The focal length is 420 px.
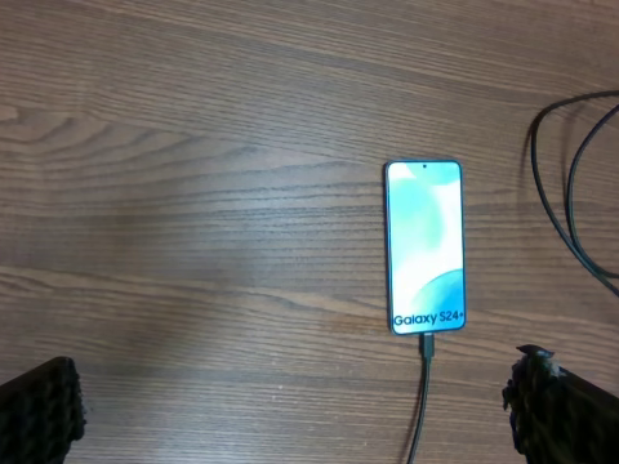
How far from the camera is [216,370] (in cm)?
35.0

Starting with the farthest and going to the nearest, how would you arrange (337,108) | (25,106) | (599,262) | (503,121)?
(599,262), (503,121), (337,108), (25,106)

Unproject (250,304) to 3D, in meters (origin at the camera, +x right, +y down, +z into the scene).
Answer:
(-0.051, 0.062, 0.357)

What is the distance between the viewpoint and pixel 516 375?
0.310ft

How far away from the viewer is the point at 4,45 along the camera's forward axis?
305 mm

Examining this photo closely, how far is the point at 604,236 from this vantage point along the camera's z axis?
45.4cm

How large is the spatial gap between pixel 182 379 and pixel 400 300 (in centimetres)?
20.2

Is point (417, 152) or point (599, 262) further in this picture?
point (599, 262)

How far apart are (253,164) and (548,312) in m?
0.33

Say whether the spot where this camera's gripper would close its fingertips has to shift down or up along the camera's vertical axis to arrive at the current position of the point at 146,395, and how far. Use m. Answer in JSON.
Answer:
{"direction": "down", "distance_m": 0.100}

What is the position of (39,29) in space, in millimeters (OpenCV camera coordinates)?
(-211, -159, 312)

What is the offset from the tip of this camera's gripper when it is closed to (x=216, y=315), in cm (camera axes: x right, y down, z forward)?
(-7.2, 3.6, 25.5)

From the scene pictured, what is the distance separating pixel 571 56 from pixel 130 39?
1.403 ft

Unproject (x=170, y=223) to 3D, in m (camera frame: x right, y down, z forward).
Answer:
(-0.114, -0.007, 0.339)

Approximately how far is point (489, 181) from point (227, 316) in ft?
0.92

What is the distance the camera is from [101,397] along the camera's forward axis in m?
0.33

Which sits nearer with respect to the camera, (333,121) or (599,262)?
(333,121)

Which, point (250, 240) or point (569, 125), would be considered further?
point (569, 125)

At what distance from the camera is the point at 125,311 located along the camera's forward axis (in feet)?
1.08

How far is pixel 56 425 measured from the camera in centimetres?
8.2

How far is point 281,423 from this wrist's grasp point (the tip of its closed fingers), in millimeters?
303

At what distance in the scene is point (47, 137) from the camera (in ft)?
1.03

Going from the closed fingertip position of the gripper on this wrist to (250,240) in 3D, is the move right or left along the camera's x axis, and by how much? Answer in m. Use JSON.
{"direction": "left", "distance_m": 0.043}

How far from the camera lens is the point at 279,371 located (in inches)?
14.36

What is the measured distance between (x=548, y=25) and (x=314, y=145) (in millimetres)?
278

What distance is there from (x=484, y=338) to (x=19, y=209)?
1.397ft

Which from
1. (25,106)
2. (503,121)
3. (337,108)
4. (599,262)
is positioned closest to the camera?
(25,106)
